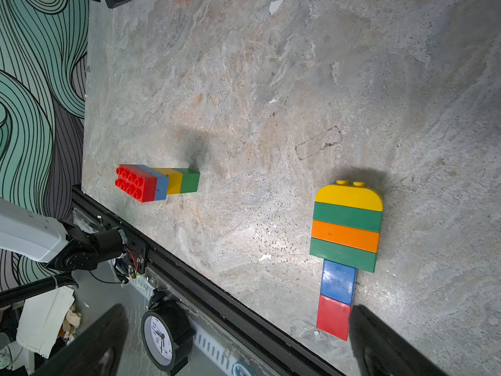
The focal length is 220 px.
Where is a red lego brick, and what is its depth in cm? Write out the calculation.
Location: (334, 312)
Opposite edges: (331, 334), (335, 300)
Size in the image = sqrt((335 - 331)^2 + (334 - 300)^2) = 34 px
True size ≈ 3.7 cm
Distance from the camera = focal length * true size / size in the image = 220 * 3.7 / 34 = 23.9 cm
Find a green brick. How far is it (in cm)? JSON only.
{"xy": [351, 257], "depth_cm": 22.9}
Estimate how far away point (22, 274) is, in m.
0.662
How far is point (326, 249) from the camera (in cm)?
24.3
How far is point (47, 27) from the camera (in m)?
0.562
